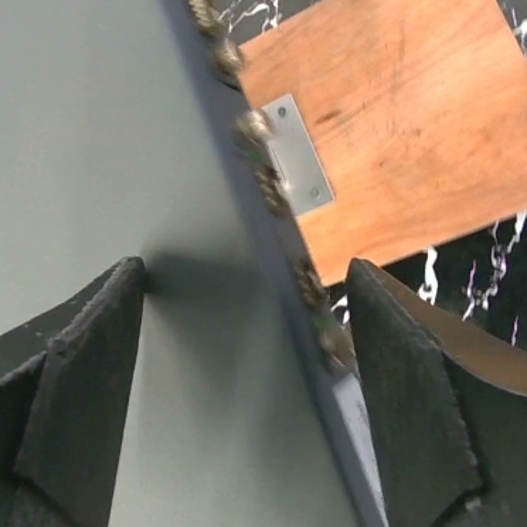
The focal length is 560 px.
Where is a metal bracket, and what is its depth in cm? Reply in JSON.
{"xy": [292, 149], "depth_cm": 46.2}
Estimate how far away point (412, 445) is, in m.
0.095
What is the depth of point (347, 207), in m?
0.444
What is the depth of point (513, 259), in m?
0.405
